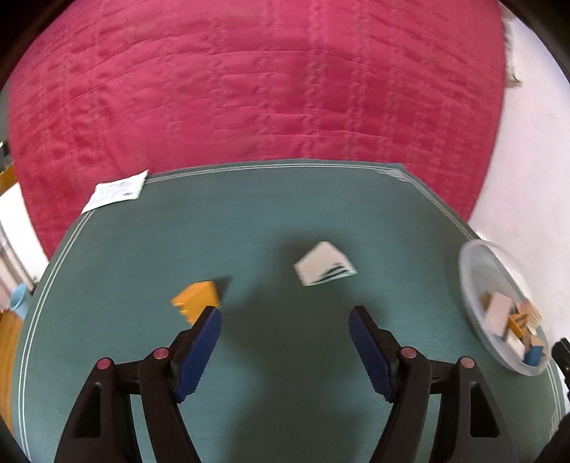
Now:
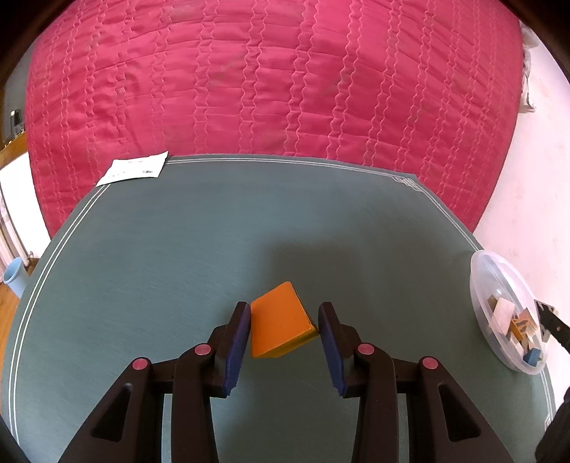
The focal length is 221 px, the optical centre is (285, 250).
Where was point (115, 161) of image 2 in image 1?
[98, 185]
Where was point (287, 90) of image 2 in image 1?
[254, 93]
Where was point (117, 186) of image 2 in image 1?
[100, 211]
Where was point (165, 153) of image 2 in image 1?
[144, 172]
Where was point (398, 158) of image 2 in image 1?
[381, 148]
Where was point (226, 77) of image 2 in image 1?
[192, 90]
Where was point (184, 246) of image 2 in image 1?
[156, 267]
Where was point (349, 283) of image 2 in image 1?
[318, 292]
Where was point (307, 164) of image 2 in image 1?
[284, 166]
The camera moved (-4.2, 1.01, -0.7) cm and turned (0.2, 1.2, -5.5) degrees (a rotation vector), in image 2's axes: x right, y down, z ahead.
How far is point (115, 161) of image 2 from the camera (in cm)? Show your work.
In image 1: (98, 185)
Lens distortion: too large to triangulate
Depth ≈ 35.6 cm
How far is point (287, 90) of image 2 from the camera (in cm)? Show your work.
In image 1: (254, 93)
Lens distortion: too large to triangulate
Depth ≈ 36.8 cm
